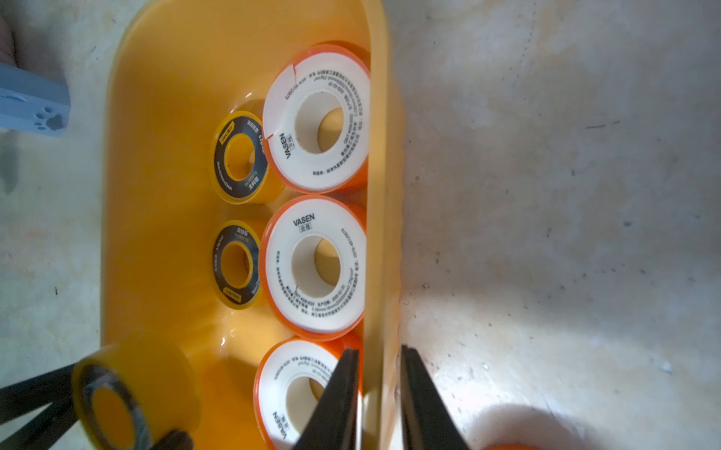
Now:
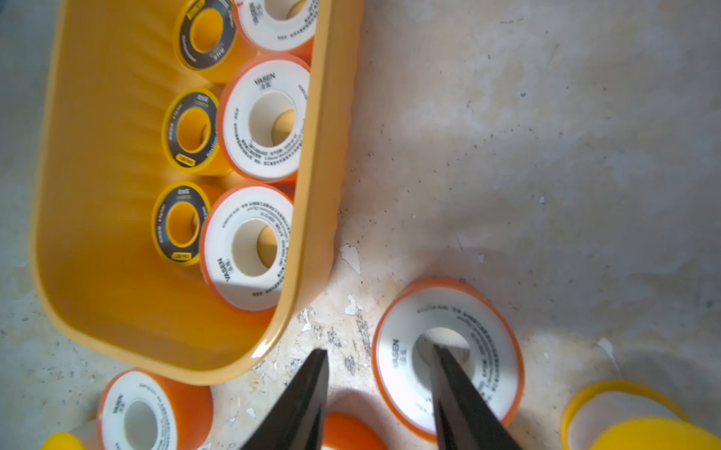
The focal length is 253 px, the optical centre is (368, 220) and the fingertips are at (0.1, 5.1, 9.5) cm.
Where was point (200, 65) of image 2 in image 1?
[236, 193]
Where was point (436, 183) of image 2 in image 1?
[511, 329]
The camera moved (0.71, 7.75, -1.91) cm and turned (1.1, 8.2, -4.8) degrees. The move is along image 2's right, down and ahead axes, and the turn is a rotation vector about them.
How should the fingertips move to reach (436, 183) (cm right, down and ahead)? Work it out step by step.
Same point in image 1: (511, 329)
Lens distortion: small
With the camera's turn undone = (511, 329) rotated by (-1.1, -8.2, 4.8) degrees = (459, 337)
Parallax in y = 337 - 183 = 154 px
Pixels from centre = 337 - 220 = 117 px
Depth = (focal length * move down - pixels from centre * move ahead) / parallax = (253 * 7.75 - 117 * (-1.91)) / 154 = (1960.75 - (-223.47)) / 154 = 2184.22 / 154 = 14.2 cm
Right of the camera: about 3.8 cm
Down from the camera: about -1.9 cm
Offset = (right, down, depth) - fingertips = (3.8, -1.9, 14.2) - (0.1, 5.1, 9.5) = (3.7, -7.0, 4.7) cm
Would the fingertips close on that exact spot? no
